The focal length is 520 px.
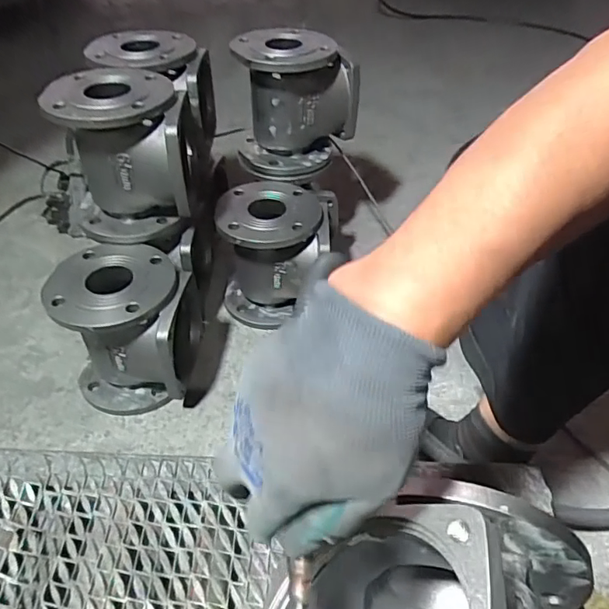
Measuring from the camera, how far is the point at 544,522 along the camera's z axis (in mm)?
313

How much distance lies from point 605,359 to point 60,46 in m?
1.46

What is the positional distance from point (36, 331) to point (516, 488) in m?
0.79

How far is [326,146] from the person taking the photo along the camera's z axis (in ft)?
2.93

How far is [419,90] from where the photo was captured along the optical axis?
130.5cm

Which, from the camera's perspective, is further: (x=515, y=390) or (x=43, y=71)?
(x=43, y=71)

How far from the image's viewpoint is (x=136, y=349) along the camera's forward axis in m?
0.71

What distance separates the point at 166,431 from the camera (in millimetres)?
770

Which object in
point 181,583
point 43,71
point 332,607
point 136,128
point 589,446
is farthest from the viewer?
point 43,71

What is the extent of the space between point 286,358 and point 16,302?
0.87 m

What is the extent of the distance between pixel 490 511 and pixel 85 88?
683mm

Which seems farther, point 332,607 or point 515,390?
point 515,390

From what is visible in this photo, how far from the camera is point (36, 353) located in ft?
2.86

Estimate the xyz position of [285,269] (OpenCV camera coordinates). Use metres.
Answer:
(-0.031, -0.055, 0.838)

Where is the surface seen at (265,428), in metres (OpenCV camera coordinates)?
(-0.019, 0.061, 0.259)

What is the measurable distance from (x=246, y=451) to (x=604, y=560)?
60.0 centimetres

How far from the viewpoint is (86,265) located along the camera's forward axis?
734mm

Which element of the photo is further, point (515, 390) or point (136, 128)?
point (136, 128)

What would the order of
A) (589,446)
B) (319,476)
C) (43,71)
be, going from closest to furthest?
(319,476) → (589,446) → (43,71)

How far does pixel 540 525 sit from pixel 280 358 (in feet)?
0.63

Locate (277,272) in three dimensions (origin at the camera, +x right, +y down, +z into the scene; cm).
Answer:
(-4.3, -5.2, 84.0)

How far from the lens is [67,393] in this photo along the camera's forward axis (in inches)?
32.31

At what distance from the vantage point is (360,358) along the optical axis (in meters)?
0.24
